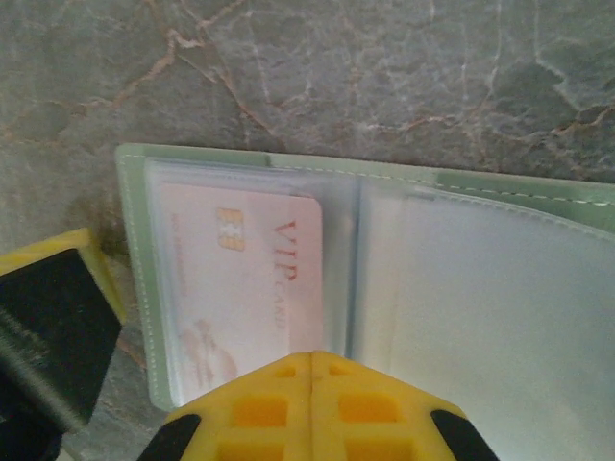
### How far into the scene is the card holder @ (x=480, y=279), counting from the camera? No need to be exact.
8 cm

### What's the range from the camera to the spot at (x=383, y=400)? No need to be exact.
7 cm

### What is the distance between the card holder @ (x=480, y=279) and the spot at (x=544, y=398), measured point to point? No need to be exact.
3 cm

### Which of the spot at (x=105, y=181) or the spot at (x=246, y=120) is the shorter distance from the camera?
the spot at (x=246, y=120)

### distance from the spot at (x=564, y=175) to the spot at (x=246, y=120)? No need to be exact.
8 cm

